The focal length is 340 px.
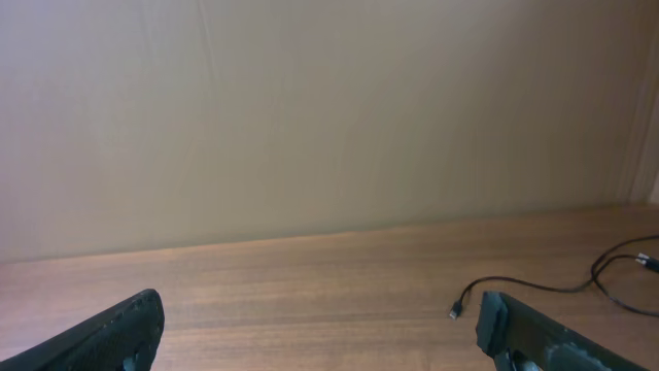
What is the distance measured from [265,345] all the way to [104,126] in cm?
49.6

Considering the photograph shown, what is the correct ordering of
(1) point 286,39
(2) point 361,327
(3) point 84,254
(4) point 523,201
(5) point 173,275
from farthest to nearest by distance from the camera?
(3) point 84,254 → (4) point 523,201 → (5) point 173,275 → (1) point 286,39 → (2) point 361,327

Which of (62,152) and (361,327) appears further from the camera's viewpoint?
(62,152)

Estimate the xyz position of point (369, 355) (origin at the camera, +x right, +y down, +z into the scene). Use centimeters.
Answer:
(5.0, 20.0, 39.1)

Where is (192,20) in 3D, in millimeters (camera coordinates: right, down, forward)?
(-217, -267, 538)

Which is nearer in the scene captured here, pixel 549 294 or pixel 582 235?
pixel 549 294

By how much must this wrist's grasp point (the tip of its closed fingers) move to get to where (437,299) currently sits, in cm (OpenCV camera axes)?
(15.3, 12.3, 36.4)

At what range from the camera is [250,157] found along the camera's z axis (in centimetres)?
62.9

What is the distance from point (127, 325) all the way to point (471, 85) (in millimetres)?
601

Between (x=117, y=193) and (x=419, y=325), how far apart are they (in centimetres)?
61.4

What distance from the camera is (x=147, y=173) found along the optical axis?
25.56 inches

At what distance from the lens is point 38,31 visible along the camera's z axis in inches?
21.76

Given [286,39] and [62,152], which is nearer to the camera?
[286,39]

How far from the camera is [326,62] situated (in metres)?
0.556

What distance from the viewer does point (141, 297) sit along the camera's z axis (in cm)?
8.5

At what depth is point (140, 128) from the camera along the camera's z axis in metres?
0.614

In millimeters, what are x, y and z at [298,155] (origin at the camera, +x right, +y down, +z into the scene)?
(-52, -55, 624)

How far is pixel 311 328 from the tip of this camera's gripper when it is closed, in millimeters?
381

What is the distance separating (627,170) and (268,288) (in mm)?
680

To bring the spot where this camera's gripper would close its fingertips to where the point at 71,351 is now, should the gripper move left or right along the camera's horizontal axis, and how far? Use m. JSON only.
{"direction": "left", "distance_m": 0.047}

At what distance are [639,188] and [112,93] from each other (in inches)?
38.74

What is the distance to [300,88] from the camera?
0.575 m

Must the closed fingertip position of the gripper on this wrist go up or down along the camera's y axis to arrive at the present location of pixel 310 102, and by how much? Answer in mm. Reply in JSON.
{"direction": "up", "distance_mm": 178}

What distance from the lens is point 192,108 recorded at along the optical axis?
597 millimetres

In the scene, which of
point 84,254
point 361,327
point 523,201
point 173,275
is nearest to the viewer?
point 361,327

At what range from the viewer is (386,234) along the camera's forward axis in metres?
0.633

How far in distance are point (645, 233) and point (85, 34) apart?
3.179 feet
